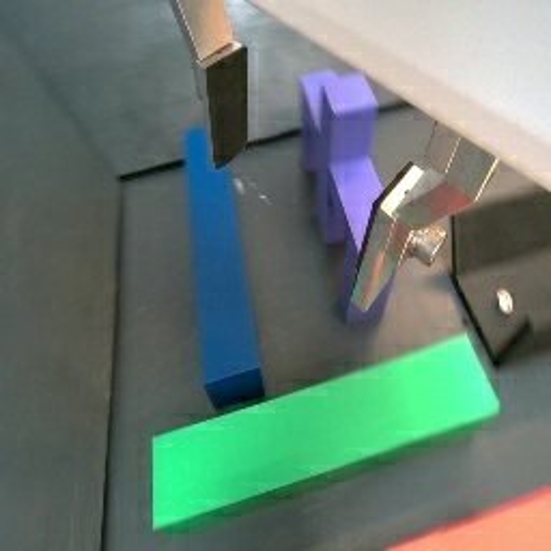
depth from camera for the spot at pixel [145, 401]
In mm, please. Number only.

248

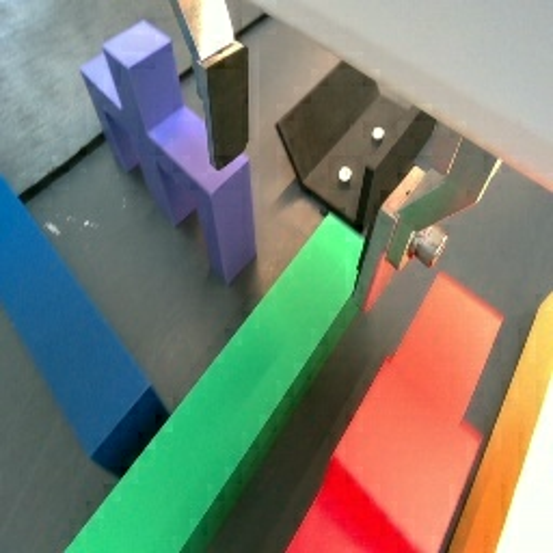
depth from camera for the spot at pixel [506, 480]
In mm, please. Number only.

141

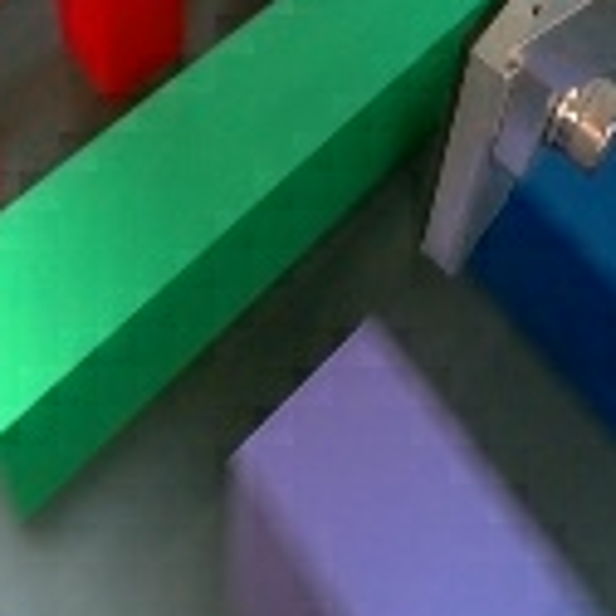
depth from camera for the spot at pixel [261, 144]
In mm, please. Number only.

192

